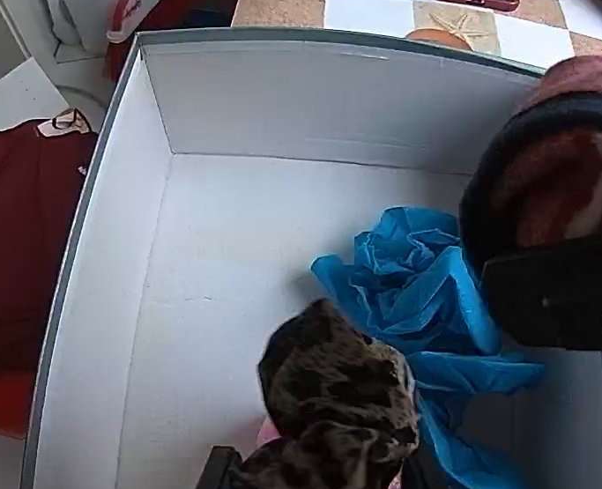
From the white open box located at x=333, y=38, how far is pixel x=159, y=403? Answer in mm.
196 mm.
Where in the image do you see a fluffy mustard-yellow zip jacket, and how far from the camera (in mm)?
I can't answer that: there isn't a fluffy mustard-yellow zip jacket in the photo.
Estimate how far the blue cloth located at x=421, y=288 lies from pixel x=241, y=262 in the physical scene. Answer in mm.
108 mm.
